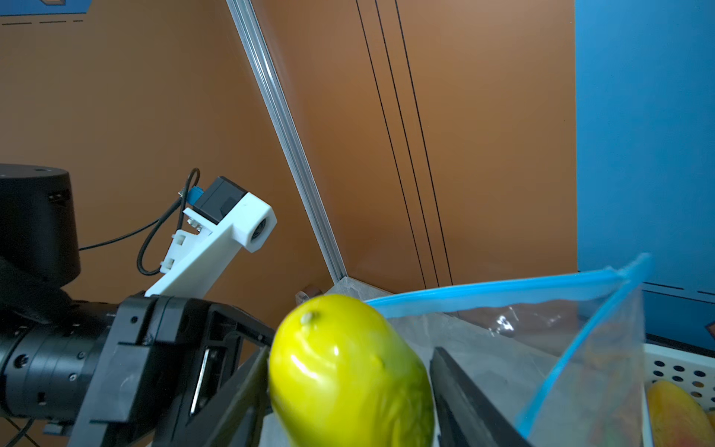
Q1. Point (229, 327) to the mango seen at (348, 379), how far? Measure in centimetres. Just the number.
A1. 11.0

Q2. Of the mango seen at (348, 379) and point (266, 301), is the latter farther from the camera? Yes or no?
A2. yes

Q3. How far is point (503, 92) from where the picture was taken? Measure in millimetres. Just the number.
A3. 336

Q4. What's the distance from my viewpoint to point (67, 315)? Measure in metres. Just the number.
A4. 0.143

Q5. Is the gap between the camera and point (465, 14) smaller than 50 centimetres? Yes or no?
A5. yes

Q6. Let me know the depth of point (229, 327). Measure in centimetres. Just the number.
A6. 15.3

